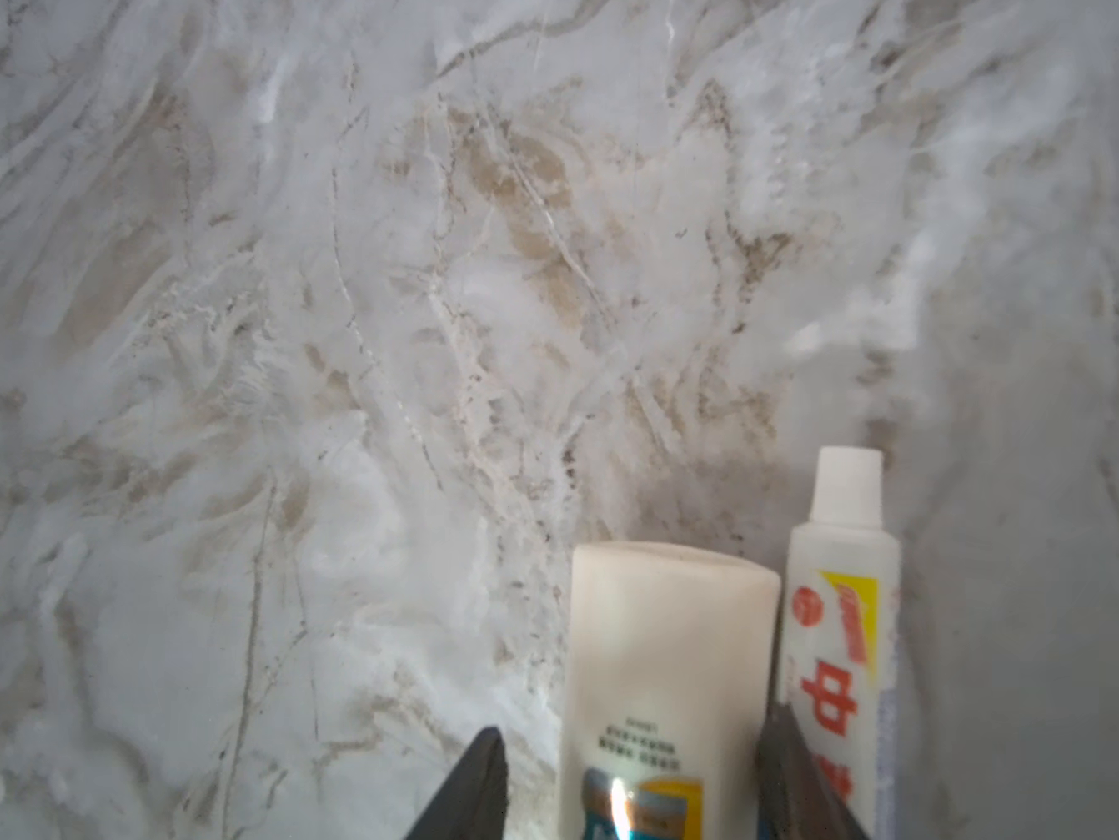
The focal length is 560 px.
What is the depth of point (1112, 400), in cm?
9.8
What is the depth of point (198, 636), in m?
0.164
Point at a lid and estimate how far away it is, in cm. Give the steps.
Position in the image: (848, 505)
Edge pixels: (845, 525), (852, 447)
Size in the image = √((852 − 845)² + (525 − 447)²) = 78 px
Actual size ≈ 1.4 cm
Distance from the camera = focal length × actual size / size in the image = 560 × 1.4 / 78 = 10.1 cm
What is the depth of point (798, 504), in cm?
11.4
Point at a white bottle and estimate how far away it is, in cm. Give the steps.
Position in the image: (625, 726)
Edge pixels: (563, 737), (754, 755)
Size in the image = √((754 − 563)² + (755 − 737)²) = 192 px
Actual size ≈ 3.0 cm
Distance from the camera = focal length × actual size / size in the image = 560 × 3.0 / 192 = 8.8 cm
